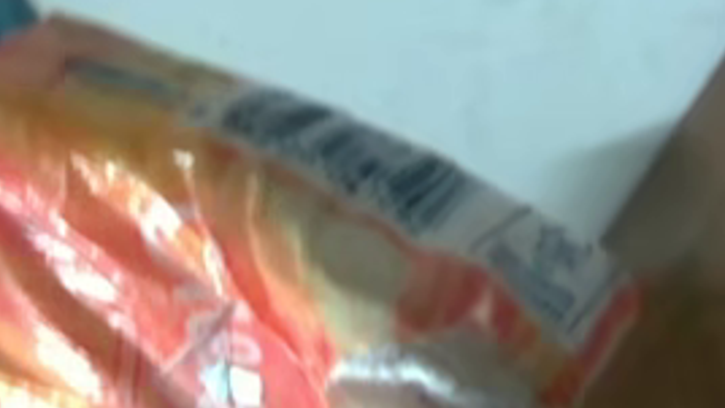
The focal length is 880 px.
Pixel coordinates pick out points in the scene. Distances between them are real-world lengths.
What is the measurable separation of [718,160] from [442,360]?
0.459 meters

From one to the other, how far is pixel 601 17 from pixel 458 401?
0.355 m

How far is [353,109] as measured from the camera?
461 millimetres

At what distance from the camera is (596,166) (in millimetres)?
567

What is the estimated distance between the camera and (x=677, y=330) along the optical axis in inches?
22.95

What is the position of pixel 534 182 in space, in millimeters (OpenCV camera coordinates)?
(115, -14, 583)

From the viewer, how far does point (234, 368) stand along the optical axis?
103mm

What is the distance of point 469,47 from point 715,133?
0.171 metres

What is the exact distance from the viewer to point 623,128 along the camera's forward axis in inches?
20.25

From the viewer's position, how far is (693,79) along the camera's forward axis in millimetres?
461

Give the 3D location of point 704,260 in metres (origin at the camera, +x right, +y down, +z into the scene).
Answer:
(0.208, 0.034, 0.521)

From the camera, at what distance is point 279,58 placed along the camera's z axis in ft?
1.345

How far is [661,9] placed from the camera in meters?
0.393

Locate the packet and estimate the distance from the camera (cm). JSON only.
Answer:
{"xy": [223, 320], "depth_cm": 10.1}
